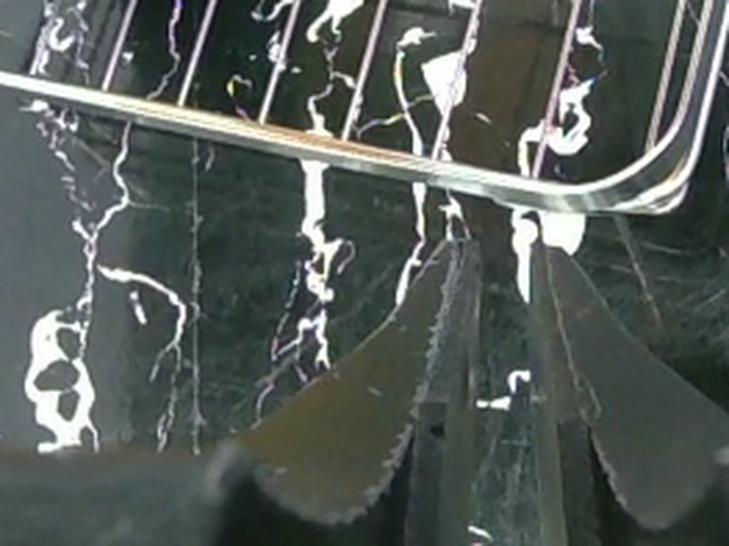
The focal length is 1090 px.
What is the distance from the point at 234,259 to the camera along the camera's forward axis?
356 millimetres

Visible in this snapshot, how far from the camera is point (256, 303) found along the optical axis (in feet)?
1.147

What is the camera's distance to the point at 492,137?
326 mm

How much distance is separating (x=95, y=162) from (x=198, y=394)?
9.2cm

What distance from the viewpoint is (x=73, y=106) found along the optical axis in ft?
1.294

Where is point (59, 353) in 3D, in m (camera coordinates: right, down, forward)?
(-0.098, 0.025, 0.377)

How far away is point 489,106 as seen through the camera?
1.076ft

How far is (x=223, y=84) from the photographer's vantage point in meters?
0.370

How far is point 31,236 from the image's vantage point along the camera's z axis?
0.391m

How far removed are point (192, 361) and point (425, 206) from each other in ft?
0.291

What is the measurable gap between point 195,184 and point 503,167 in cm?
10.6

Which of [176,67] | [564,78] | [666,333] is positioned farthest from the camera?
[176,67]

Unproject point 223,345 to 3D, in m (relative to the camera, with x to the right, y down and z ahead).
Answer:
(-0.043, 0.021, 0.352)

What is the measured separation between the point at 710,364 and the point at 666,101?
76 millimetres

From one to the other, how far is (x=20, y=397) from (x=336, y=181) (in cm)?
12.8

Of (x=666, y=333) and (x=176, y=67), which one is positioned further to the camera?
(x=176, y=67)

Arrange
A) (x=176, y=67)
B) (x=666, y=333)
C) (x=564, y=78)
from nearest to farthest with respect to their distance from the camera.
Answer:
(x=666, y=333)
(x=564, y=78)
(x=176, y=67)

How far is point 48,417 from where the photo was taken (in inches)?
14.73

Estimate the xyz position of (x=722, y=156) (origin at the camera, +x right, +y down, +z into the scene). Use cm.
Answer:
(10.1, -3.2, 29.5)

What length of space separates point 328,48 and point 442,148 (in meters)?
0.056

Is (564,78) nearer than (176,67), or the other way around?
(564,78)

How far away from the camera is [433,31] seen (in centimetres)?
34.1
